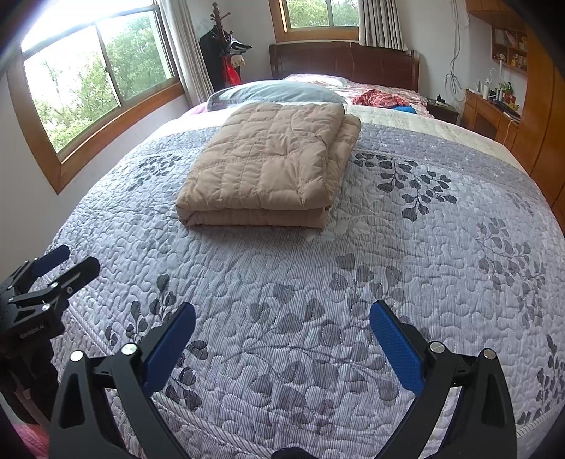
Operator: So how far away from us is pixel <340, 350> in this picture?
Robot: 185 mm
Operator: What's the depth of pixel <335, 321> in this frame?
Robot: 204 mm
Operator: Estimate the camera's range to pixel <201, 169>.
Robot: 293 mm
